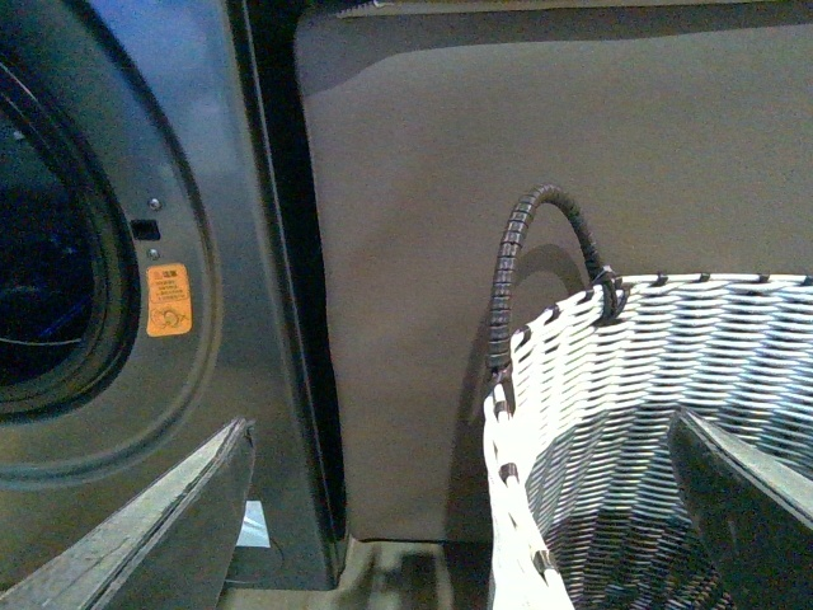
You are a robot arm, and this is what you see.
(1) What's the along-axis gap between the gripper tips and the basket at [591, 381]? Give it in cm. Answer in JSON.
Solution: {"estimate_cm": 22.7}
(2) What lateral correction lines the TCP up with the basket? Give it in cm. Answer in JSON. Use signs: + is right.
Solution: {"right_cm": 13.0}
